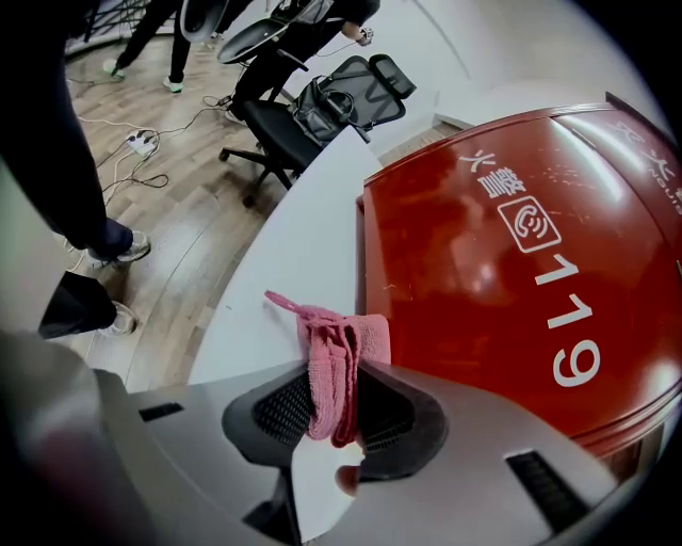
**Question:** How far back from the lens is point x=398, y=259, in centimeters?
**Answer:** Approx. 14.2 centimeters.

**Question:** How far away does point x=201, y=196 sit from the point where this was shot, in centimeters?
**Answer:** Approx. 68.0 centimeters.

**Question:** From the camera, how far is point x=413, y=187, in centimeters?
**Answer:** Approx. 15.8 centimeters.

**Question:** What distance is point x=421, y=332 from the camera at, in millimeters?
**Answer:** Approx. 106 millimeters.

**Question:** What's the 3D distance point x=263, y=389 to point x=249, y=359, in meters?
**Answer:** Approx. 0.030 meters.

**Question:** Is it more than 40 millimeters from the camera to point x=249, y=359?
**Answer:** Yes.

